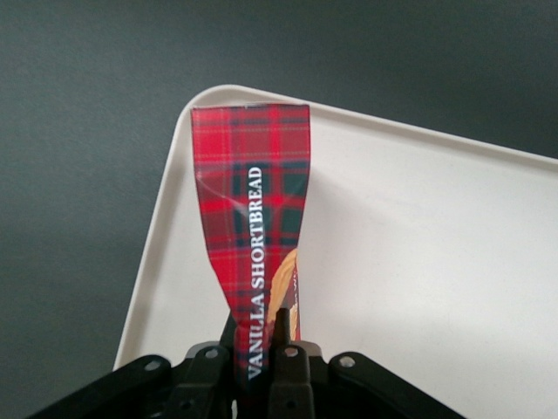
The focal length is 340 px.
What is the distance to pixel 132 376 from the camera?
10.3 cm

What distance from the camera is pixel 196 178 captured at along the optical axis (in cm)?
12.0

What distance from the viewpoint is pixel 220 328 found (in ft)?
0.72

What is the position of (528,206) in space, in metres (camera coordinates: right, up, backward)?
(0.168, 0.005, -0.228)

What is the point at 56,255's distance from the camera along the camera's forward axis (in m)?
0.22

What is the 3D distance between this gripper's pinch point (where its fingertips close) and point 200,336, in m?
0.07

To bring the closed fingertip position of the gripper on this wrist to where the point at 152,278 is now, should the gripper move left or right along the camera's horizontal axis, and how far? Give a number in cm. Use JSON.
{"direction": "left", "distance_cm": 7.2}

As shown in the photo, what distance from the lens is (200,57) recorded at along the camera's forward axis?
0.23m

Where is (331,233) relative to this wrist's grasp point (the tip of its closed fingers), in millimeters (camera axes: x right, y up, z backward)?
(45, 40, -61)

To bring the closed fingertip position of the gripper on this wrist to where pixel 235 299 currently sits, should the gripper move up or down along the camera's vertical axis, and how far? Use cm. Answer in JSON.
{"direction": "up", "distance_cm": 2.2}

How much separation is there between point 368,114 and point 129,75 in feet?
0.55

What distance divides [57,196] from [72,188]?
1.2cm

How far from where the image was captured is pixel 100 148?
228mm

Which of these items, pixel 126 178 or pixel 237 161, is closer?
pixel 237 161

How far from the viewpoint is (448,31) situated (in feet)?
0.77

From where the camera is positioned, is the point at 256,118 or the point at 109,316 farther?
the point at 109,316

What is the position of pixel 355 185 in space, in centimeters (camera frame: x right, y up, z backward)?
(5.0, 1.9, -22.7)

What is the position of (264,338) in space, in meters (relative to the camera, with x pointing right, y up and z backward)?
(-0.006, -0.044, -0.120)

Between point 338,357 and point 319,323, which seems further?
point 319,323

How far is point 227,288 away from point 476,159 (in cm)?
19.8

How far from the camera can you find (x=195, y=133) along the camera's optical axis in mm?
119

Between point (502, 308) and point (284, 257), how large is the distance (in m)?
0.18

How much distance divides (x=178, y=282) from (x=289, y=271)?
11.9cm

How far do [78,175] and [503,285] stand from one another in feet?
0.96

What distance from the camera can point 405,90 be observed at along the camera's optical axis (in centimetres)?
23.3
